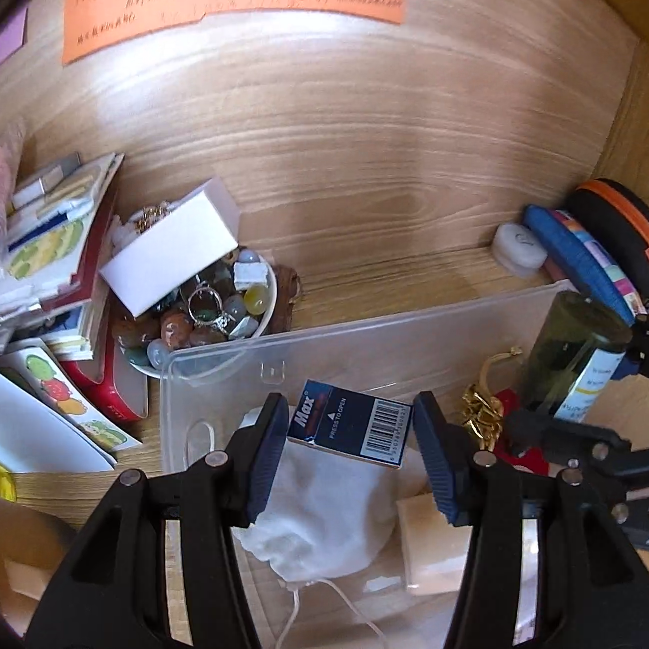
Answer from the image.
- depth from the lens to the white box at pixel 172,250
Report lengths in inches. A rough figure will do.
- ~5 in
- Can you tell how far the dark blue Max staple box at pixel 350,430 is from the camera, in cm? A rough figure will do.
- ~11 cm
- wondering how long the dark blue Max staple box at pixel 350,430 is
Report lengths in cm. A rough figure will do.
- ~5 cm
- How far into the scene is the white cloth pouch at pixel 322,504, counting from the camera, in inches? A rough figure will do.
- ~4 in
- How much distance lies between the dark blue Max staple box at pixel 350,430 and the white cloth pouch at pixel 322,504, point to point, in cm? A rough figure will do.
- ~4 cm
